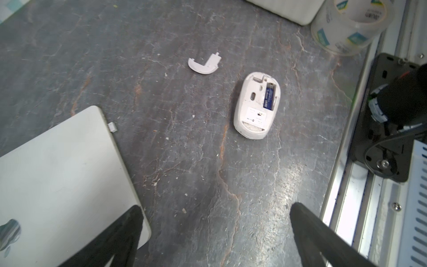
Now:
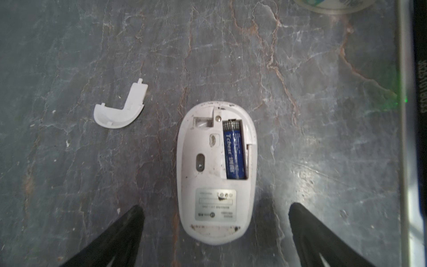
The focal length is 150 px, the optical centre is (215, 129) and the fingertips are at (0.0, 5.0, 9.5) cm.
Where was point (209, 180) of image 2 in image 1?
[255, 105]
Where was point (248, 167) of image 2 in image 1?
[273, 106]
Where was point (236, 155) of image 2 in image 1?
[269, 100]
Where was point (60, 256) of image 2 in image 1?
[155, 129]
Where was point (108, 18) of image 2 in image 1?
[201, 11]
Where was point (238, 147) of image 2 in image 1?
[271, 97]
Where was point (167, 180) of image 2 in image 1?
[224, 108]
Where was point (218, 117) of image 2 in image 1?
[265, 79]
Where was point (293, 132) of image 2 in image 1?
[297, 103]
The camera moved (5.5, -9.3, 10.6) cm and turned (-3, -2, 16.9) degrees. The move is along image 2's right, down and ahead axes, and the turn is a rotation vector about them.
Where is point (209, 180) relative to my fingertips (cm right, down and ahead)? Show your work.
In image 1: (255, 105)
Lens distortion: small
Without the rotation = (255, 105) rotated by (3, 2, -16.9) degrees = (251, 85)
Parallax in y = 85 − 180 = -95 px
Pixels from centre = 85 − 129 = -44 px
Depth = (focal length × move down − pixels from centre × move ahead) / parallax = (150 × (-9.3) − (-44) × 10.6) / (-95) = (-1395 − (-466.4)) / (-95) = -928.6 / (-95) = 9.8 cm
Right of the camera ≈ -0.4 cm
Down from the camera ≈ 3.1 cm
From the fingertips = (right, down, depth) − fingertips = (-0.4, 3.1, 9.8) − (0.0, 5.0, 9.5) = (-0.4, -1.9, 0.3) cm
If I closed now, would that point be between the fingertips? maybe
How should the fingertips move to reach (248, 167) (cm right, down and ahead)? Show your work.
In image 1: (273, 106)
Lens distortion: small
Without the rotation = (273, 106) rotated by (3, 2, -16.9) degrees = (269, 80)
Parallax in y = 80 − 167 = -87 px
Pixels from centre = 80 − 129 = -49 px
Depth = (focal length × move down − pixels from centre × move ahead) / parallax = (150 × (-9.3) − (-49) × 10.6) / (-87) = (-1395 − (-519.4)) / (-87) = -875.6 / (-87) = 10.1 cm
Right of the camera ≈ 2.2 cm
Down from the camera ≈ 2.4 cm
From the fingertips = (right, down, depth) − fingertips = (2.2, 2.4, 10.1) − (0.0, 5.0, 9.5) = (2.2, -2.6, 0.6) cm
If I closed now, would that point be between the fingertips? no
